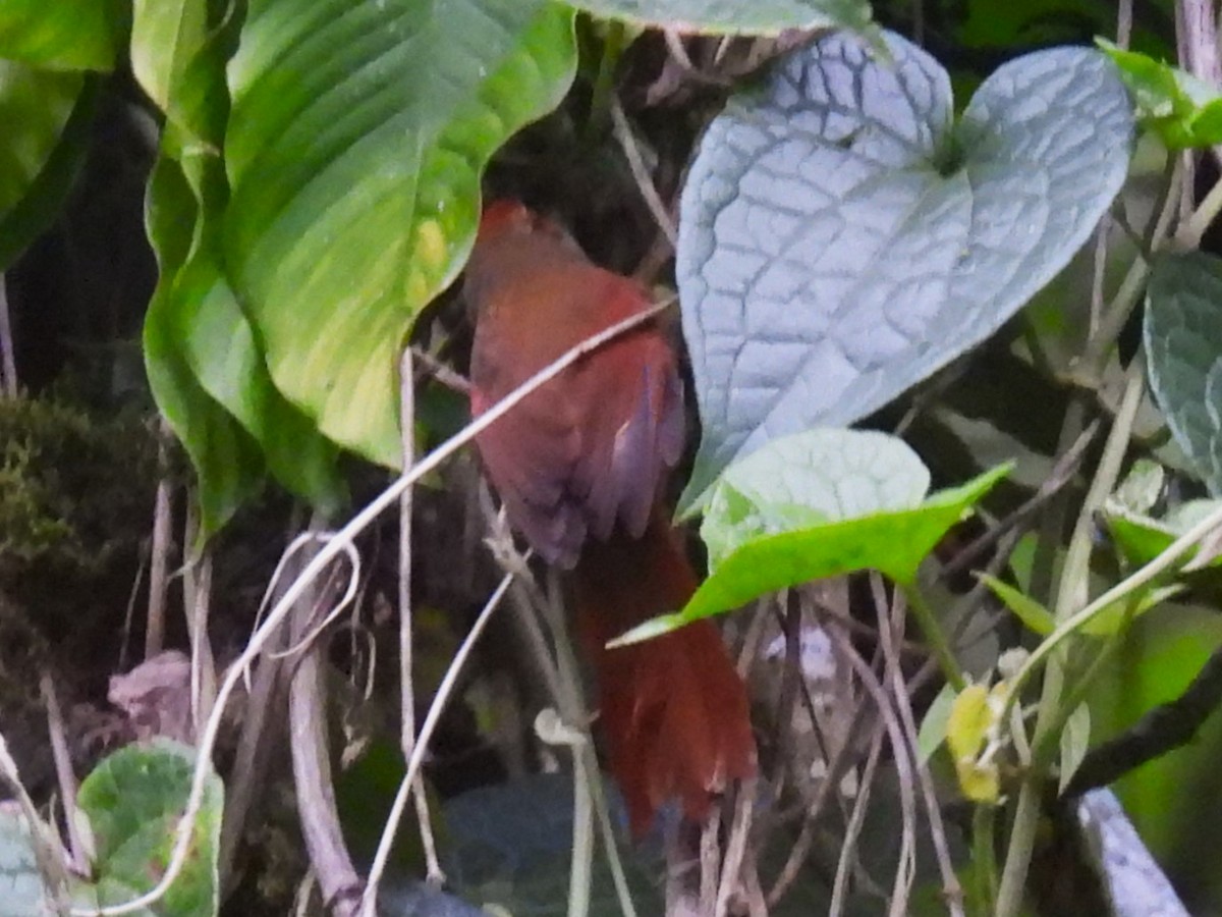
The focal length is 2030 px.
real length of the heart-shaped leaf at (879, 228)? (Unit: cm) close to 12.0 cm
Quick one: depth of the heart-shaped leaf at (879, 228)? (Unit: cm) Roughly 47.9 cm.
